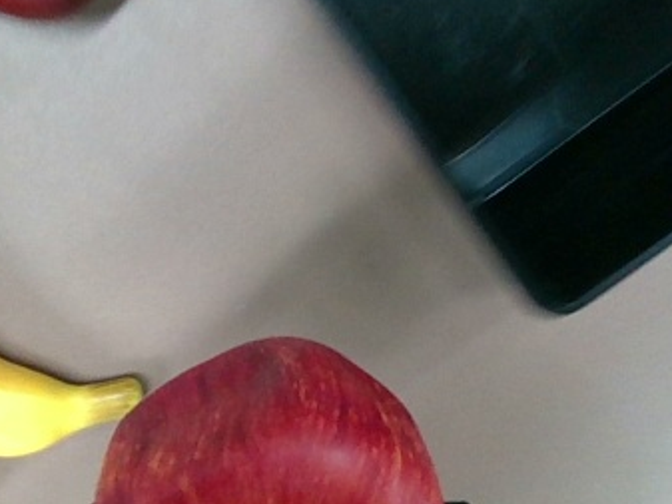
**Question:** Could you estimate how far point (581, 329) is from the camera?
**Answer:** ~367 millimeters

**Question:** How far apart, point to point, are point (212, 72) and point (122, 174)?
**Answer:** ~56 millimeters

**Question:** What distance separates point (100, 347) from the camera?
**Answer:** ~342 millimeters

